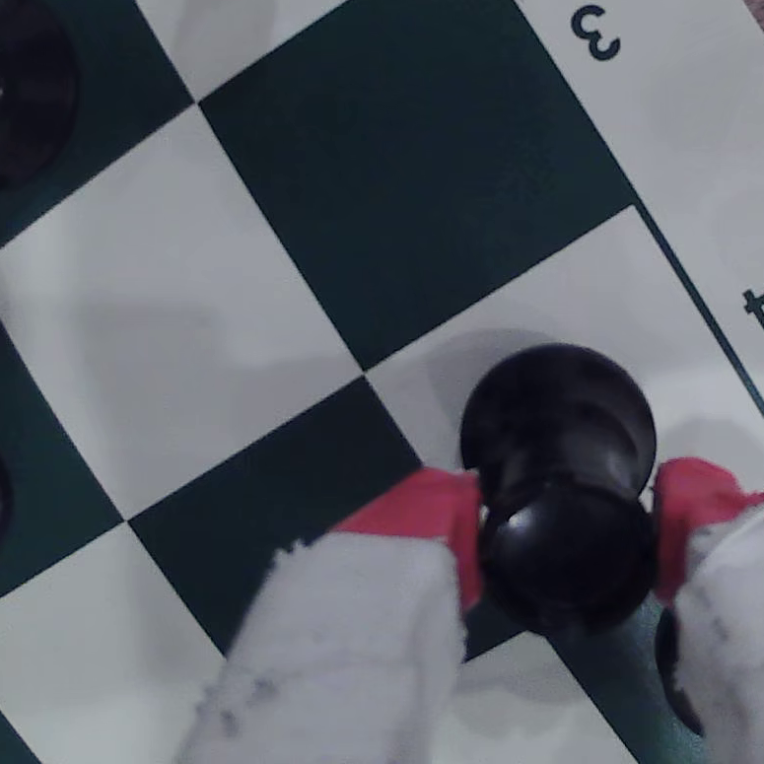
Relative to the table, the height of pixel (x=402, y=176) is 0 mm.
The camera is 140 mm above the table.
